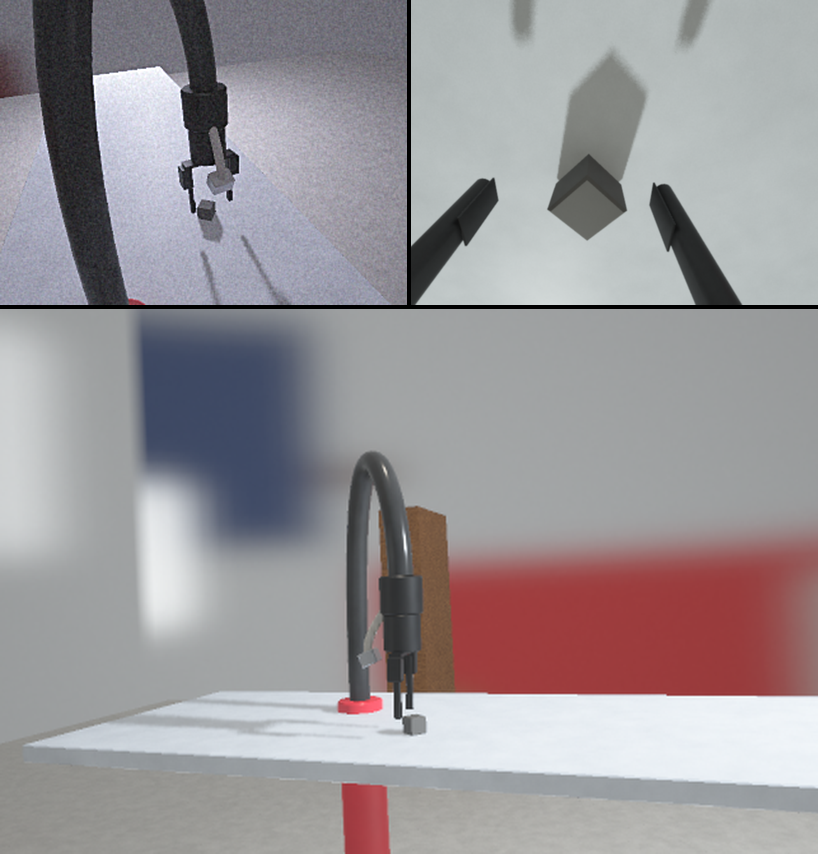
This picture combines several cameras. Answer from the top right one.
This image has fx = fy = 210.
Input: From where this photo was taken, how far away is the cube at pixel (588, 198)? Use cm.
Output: 9.7 centimeters
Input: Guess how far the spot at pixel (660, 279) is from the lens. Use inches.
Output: 6.4 inches
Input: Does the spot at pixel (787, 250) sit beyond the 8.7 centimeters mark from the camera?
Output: Yes
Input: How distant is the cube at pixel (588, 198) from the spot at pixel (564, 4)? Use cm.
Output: 8.8 centimeters
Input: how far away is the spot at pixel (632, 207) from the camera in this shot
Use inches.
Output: 5.3 inches
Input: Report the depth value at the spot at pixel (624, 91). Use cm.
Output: 10.8 centimeters
